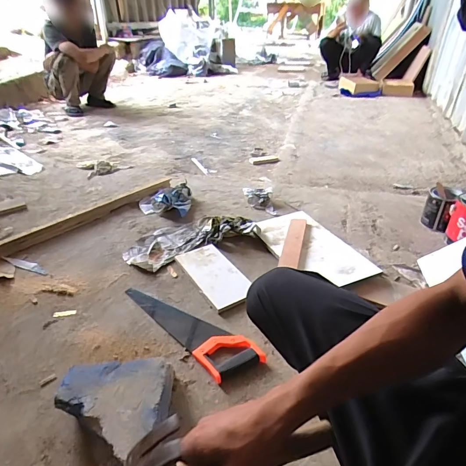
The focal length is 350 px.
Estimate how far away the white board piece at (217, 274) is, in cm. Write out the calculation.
Edges: (194, 249), (239, 304)
Real size ~ 21.0 cm
Size in the image = sqrt((239 - 194)**2 + (304 - 249)**2) = 71 px
Distance = focal length * real size / size in the image = 350 * 21.0 / 71 = 103.5 cm
